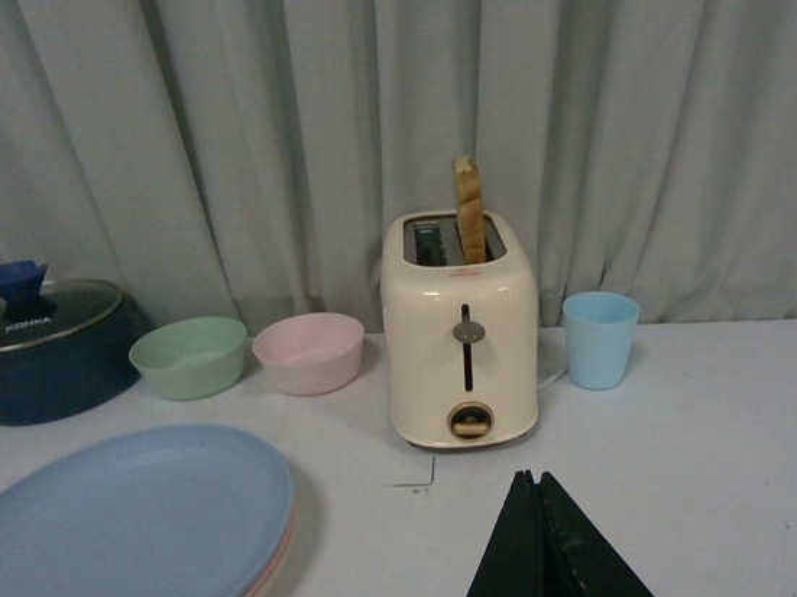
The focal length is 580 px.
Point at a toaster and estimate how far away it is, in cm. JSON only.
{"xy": [457, 318], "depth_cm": 44.5}
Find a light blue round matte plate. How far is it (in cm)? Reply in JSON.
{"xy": [139, 535], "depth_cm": 43.1}
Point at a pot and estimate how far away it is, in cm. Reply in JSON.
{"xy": [68, 336], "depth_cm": 55.0}
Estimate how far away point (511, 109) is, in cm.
55.3
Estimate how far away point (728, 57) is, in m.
0.545
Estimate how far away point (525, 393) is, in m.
0.496
